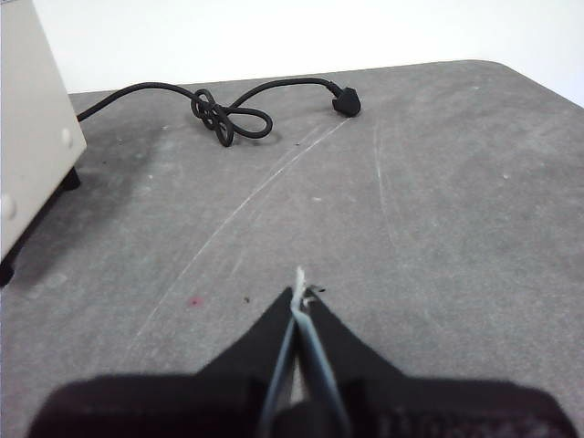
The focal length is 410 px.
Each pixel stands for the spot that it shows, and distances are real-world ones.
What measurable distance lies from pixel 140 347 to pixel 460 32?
2.270 feet

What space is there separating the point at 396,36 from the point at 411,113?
8.72 inches

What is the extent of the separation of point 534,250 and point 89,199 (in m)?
0.40

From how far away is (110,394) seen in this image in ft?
0.17

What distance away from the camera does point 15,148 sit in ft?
1.05

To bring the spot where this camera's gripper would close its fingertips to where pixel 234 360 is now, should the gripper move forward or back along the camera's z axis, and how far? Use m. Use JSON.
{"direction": "back", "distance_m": 0.051}

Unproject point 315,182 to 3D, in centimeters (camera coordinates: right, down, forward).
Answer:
(1.6, -3.6, 41.6)

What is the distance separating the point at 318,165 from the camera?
1.463ft

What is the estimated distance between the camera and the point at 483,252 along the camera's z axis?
0.31 metres

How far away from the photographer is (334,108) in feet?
1.83

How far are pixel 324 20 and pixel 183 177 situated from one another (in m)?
0.40

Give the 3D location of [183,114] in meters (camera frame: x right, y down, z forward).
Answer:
(-0.165, -0.148, 0.591)

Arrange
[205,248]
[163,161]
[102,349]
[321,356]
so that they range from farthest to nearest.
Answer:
[163,161]
[205,248]
[102,349]
[321,356]

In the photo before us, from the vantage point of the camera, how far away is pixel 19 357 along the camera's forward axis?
256 millimetres

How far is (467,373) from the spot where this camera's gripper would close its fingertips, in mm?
149

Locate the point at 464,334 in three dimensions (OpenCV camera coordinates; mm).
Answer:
(101, 71, 253)

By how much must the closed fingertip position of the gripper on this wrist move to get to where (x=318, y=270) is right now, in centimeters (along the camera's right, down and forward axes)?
(1.5, 1.4, 17.4)

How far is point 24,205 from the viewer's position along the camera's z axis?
0.32 meters

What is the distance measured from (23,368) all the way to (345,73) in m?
0.63

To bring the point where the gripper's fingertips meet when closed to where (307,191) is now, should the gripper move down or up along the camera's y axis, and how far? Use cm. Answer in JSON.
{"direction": "up", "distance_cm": 5.2}

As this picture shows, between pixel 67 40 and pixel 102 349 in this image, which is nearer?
pixel 102 349

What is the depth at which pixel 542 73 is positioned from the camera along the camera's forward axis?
0.74 m

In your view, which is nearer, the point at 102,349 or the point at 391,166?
the point at 102,349

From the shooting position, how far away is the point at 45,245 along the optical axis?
0.35 metres

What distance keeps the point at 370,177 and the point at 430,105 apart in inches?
8.58

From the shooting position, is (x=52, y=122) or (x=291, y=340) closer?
(x=291, y=340)

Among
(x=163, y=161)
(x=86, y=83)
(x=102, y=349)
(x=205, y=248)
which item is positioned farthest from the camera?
(x=86, y=83)
